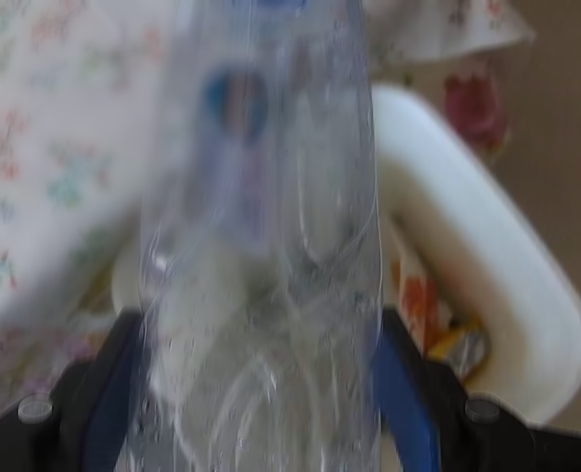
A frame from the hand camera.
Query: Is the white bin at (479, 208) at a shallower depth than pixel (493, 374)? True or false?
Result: true
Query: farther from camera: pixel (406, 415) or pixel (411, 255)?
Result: pixel (411, 255)
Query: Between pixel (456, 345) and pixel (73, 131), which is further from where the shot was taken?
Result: pixel (456, 345)
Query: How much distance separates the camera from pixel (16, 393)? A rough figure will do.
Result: 32 centimeters
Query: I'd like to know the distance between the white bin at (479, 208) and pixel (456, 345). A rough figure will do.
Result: 14 centimeters
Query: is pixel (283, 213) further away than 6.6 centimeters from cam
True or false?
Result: true
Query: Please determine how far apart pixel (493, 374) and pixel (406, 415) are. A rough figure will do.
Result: 30 centimeters
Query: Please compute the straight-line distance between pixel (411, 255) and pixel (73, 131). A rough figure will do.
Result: 27 centimeters
